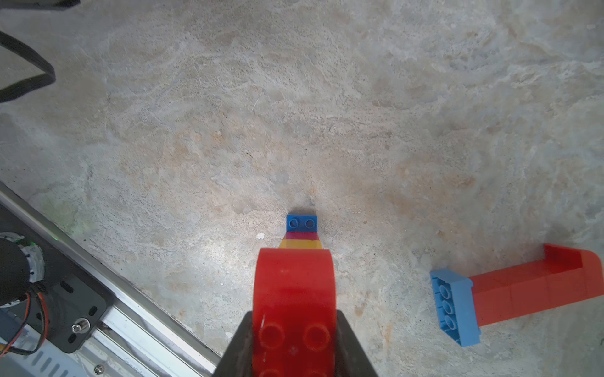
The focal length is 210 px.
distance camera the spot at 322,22 about 0.231 m
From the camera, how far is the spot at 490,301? about 0.213 m
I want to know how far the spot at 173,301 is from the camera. about 0.239 m
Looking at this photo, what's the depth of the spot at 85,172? about 0.231 m
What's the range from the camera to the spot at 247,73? about 0.231 m
